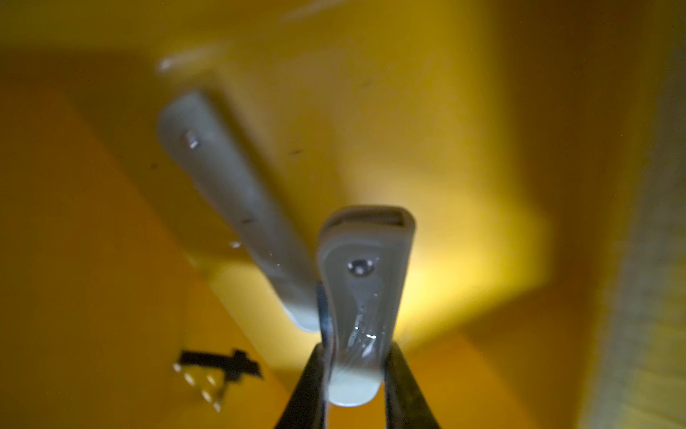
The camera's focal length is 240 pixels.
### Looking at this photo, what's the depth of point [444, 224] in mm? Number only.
123

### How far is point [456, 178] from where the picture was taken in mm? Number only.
114

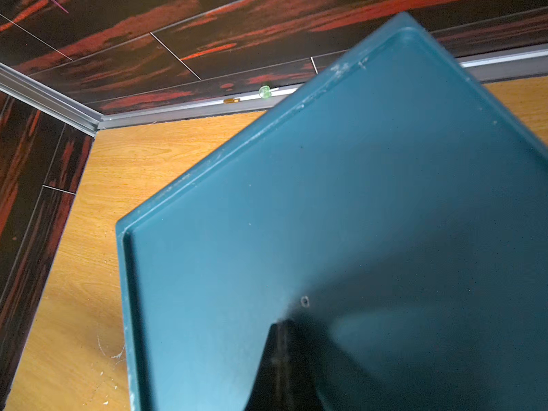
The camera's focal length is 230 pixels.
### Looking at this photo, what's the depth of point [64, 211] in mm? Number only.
655

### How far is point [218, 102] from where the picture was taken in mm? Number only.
478

